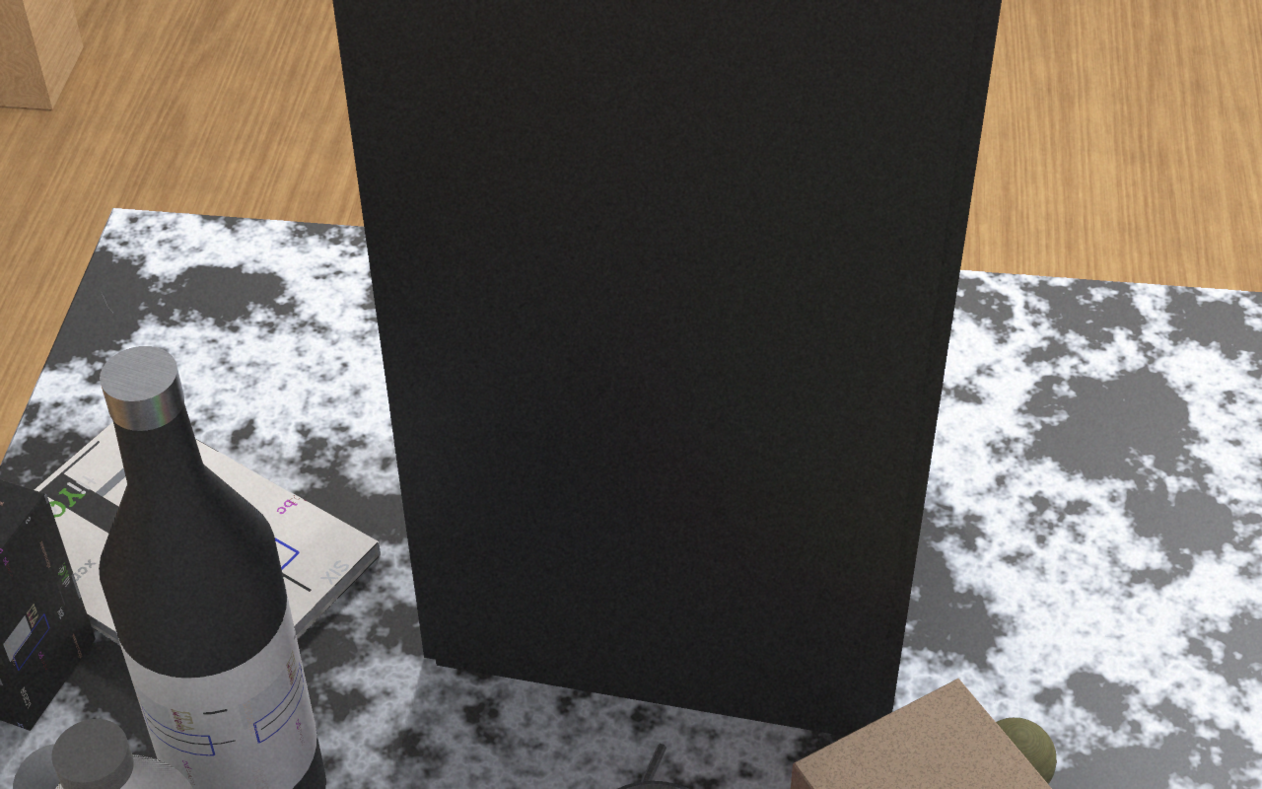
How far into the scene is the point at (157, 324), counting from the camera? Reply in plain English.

About 123.4 centimetres.

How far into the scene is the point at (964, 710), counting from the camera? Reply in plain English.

About 94.5 centimetres.

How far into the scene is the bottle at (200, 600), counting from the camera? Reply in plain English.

About 84.3 centimetres.

